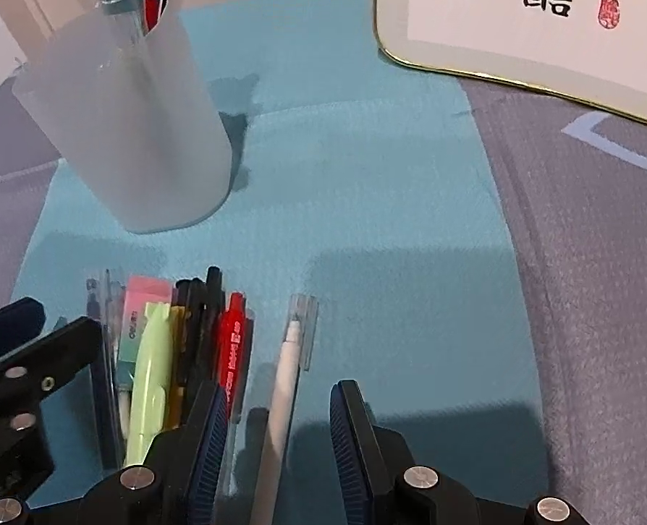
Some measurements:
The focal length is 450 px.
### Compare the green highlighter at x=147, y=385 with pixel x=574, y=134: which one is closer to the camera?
The green highlighter at x=147, y=385 is the nearer one.

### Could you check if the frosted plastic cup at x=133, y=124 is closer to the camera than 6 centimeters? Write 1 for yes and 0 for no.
0

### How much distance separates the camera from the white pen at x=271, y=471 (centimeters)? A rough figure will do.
Close to 14 centimeters.

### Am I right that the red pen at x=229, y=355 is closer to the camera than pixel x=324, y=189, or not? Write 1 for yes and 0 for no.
1

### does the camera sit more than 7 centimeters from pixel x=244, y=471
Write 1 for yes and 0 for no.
1

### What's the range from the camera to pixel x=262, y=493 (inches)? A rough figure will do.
The camera is 5 inches from pixel x=262, y=493.

